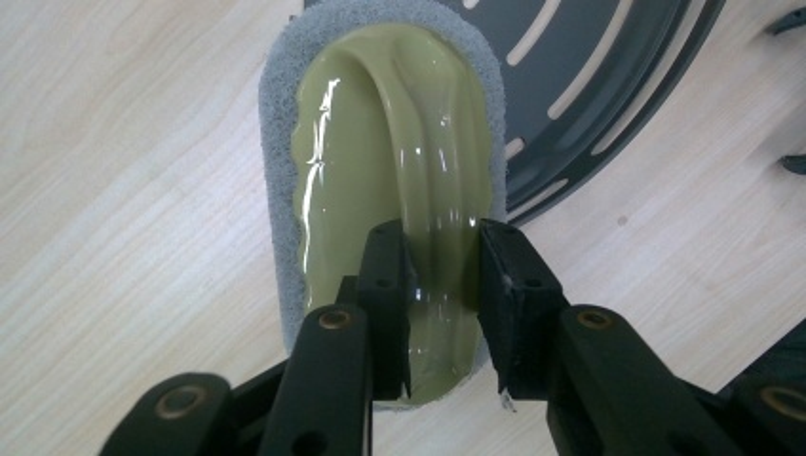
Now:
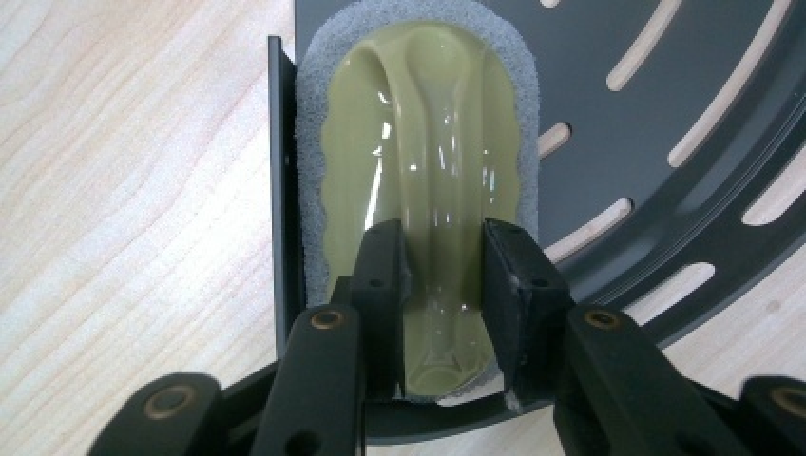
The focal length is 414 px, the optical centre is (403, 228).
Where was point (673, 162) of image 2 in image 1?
[553, 115]
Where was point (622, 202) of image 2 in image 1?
[517, 140]
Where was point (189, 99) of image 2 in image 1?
[233, 55]
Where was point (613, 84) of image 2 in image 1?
[511, 61]
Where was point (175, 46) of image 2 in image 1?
[227, 20]
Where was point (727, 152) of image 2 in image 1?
[587, 111]
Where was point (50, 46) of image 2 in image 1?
[147, 16]
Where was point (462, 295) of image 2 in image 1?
moved
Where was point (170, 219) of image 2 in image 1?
[216, 134]
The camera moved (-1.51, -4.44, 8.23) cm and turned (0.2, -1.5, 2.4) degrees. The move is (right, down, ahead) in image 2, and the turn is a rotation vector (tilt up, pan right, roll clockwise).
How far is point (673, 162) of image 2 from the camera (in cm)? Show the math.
Same point in image 1: (553, 115)
Lens distortion: small
Corrected for the turn = (553, 115) rotated by (-0.2, 1.5, -2.4) degrees = (560, 109)
Shift in x = 560 - 673 = -113 px
Pixels from centre = 560 - 403 = 157 px
Depth = (focal length * move right - pixels from centre * move ahead) / shift = (414 * (-1.51) - 157 * 8.23) / (-113) = (-625.14 - 1292.11) / (-113) = -1917.25 / (-113) = 17.0 cm
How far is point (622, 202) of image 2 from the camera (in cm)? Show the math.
Same point in image 1: (517, 140)
Lens distortion: small
Corrected for the turn = (517, 140) rotated by (-0.2, 1.5, -2.4) degrees = (525, 136)
Shift in x = 525 - 622 = -97 px
Pixels from centre = 525 - 403 = 122 px
Depth = (focal length * move right - pixels from centre * move ahead) / shift = (414 * (-1.51) - 122 * 8.23) / (-97) = (-625.14 - 1004.06) / (-97) = -1629.2 / (-97) = 16.8 cm
